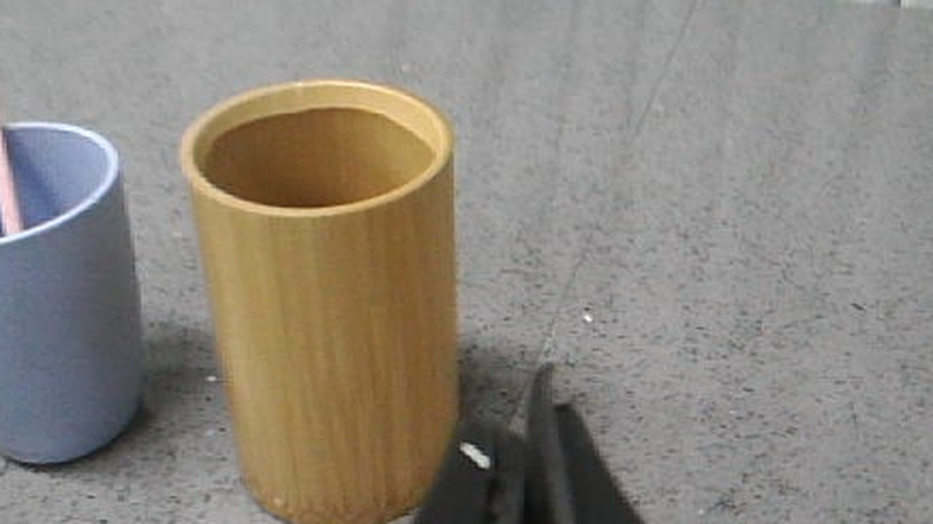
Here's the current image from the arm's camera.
Operator: Any idea how wide the bamboo cylinder is? Report lengths in mm. Just the number.
Robot: 77
Operator: What's the distance between the bamboo cylinder at (326, 309) and the blue cup at (3, 298)? Report lengths in mm. Just the number.
Robot: 105
Operator: how long is the bamboo cylinder actually, not in the image
Report lengths in mm. Just the number.
Robot: 152
Operator: What is the distance between the camera and the blue cup? Report lengths in mm. Just the number.
Robot: 328
